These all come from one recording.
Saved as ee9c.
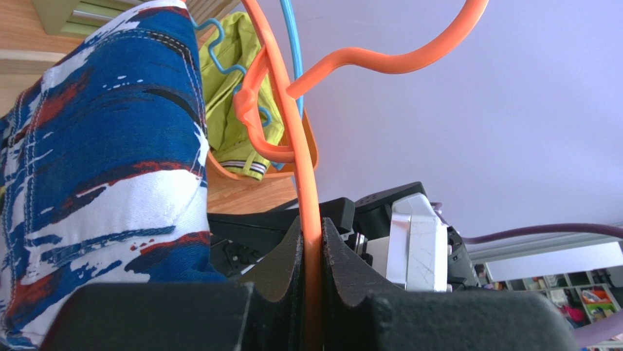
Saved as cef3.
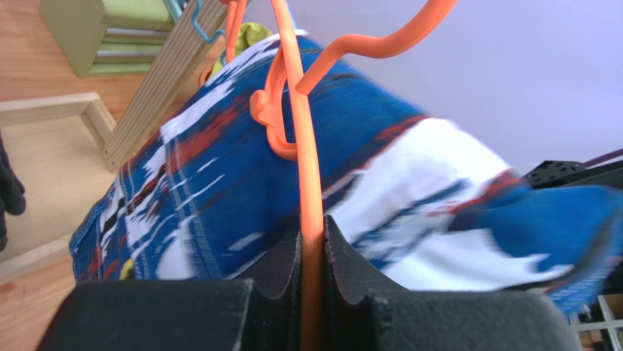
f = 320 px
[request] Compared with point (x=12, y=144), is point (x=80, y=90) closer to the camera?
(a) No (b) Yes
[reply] a
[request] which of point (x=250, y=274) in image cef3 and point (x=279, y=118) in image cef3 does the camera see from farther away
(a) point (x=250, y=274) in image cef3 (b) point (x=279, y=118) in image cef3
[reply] b
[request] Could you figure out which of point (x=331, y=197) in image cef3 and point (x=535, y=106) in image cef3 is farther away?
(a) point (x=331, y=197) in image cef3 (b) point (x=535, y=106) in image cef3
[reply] b
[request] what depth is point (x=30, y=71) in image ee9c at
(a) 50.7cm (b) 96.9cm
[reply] a
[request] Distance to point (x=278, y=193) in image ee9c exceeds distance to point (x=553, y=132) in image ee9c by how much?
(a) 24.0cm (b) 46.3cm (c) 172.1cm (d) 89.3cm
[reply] a
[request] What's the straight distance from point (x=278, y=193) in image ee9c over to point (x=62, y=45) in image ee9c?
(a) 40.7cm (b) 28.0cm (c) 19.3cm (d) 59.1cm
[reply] d
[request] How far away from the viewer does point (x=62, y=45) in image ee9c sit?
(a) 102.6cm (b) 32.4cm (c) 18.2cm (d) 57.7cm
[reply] d
